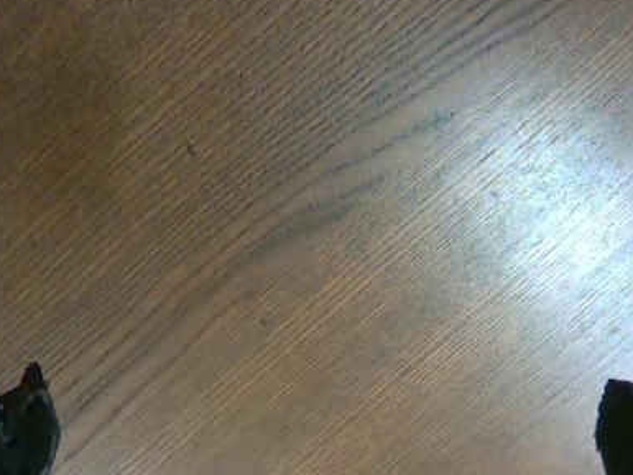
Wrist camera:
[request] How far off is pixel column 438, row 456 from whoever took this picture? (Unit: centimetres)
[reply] 24.5 cm
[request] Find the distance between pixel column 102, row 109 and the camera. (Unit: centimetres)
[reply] 16.0 cm
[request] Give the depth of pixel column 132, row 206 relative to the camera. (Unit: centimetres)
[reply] 17.2 cm
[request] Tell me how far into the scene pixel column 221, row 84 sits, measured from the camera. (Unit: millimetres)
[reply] 166 mm
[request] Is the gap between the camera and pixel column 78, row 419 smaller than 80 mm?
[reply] no
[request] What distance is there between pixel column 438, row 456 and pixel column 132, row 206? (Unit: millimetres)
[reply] 174 mm
